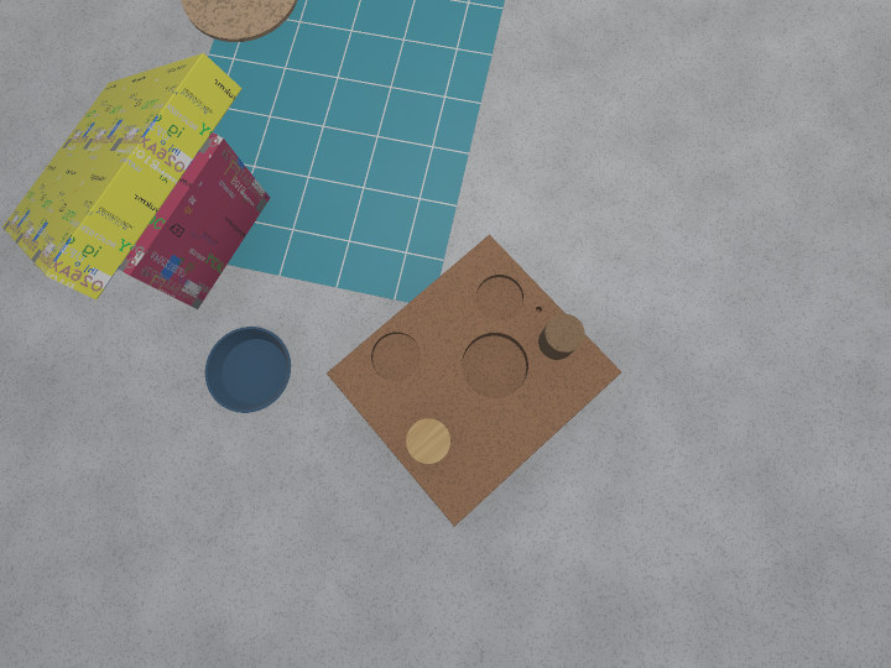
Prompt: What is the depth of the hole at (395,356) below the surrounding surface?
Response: Around 0.6 centimetres

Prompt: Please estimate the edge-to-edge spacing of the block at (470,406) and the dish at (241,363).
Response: Around 2.9 centimetres

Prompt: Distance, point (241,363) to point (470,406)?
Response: Around 17.5 centimetres

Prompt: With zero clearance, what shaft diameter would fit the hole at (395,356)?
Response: Around 3.4 centimetres

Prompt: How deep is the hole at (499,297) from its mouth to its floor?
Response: Around 0.6 centimetres

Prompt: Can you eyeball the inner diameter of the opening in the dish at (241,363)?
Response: Around 5.9 centimetres

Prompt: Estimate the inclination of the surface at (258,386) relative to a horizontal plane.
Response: Around 0 deg

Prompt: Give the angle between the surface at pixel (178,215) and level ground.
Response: Around 89 deg

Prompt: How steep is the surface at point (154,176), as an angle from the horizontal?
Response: Around 52 deg

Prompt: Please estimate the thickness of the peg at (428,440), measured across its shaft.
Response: Around 2.9 centimetres

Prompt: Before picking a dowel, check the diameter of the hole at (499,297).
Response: Around 3.4 centimetres

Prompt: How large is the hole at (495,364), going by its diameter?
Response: Around 4.6 centimetres

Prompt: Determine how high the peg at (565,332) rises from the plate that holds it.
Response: Around 3.2 centimetres

